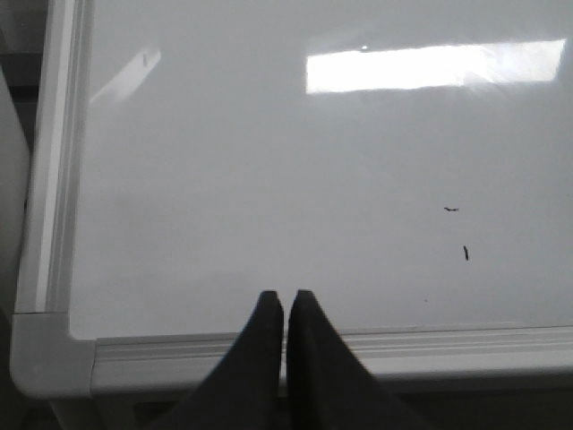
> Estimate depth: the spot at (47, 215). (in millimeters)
190 mm
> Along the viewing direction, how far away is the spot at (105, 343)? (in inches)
7.0 in
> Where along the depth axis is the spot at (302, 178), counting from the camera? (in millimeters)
213 mm
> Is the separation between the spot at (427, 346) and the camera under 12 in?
yes
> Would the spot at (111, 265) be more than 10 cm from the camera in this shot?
yes
